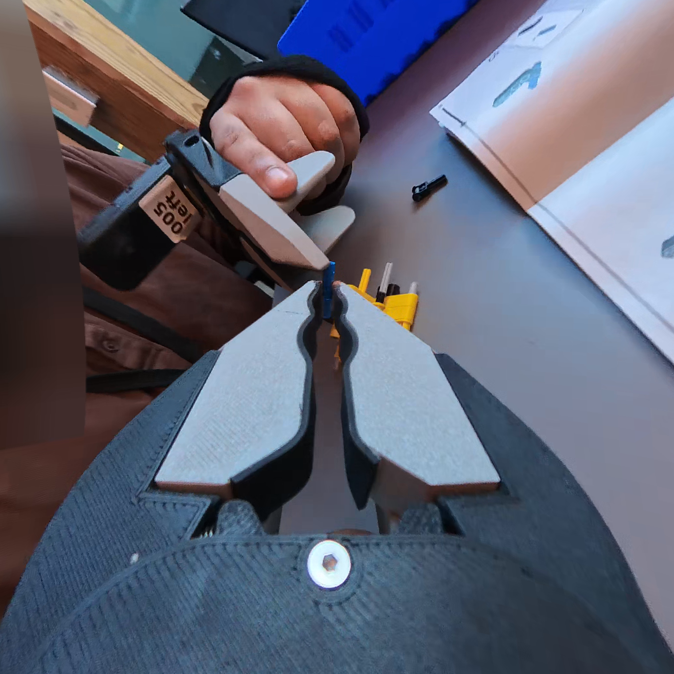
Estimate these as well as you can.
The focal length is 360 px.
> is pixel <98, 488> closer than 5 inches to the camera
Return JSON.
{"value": true}
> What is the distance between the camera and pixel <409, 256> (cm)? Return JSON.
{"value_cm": 23.0}
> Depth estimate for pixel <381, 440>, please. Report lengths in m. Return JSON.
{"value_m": 0.073}
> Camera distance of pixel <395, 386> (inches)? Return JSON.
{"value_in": 3.4}
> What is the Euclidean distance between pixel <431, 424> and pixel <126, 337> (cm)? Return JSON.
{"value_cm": 29.2}
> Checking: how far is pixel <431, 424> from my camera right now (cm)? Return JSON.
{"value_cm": 7.7}
